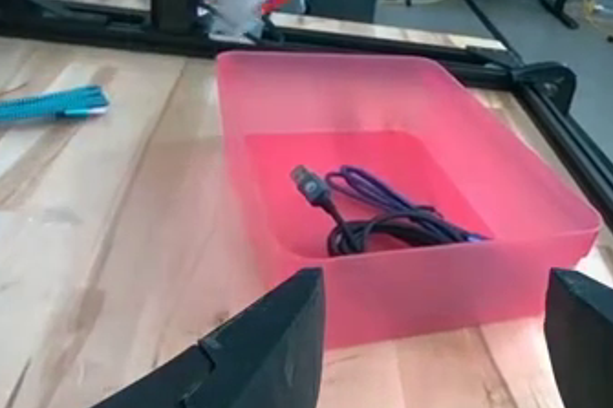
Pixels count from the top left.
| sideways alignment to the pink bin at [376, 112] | left by 25 mm |
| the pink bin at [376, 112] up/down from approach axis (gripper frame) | down by 55 mm |
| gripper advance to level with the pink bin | 425 mm |
